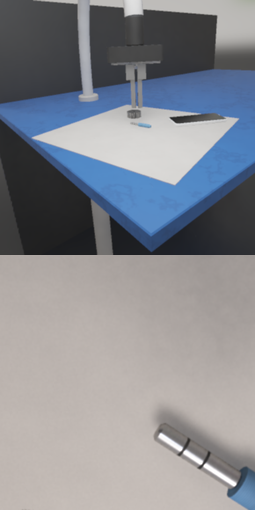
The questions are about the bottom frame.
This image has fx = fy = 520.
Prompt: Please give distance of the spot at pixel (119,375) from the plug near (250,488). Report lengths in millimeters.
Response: About 52 mm apart.

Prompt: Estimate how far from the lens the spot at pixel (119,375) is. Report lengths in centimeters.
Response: It's roughly 16.1 cm from the lens.

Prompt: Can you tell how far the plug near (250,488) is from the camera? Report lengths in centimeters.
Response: Somewhere near 15.3 cm.

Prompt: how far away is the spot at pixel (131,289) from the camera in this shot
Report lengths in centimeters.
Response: About 15.3 cm from the camera.

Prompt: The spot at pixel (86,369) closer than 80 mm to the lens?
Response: No

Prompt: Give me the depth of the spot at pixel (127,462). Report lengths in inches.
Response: Approximately 6.6 in.

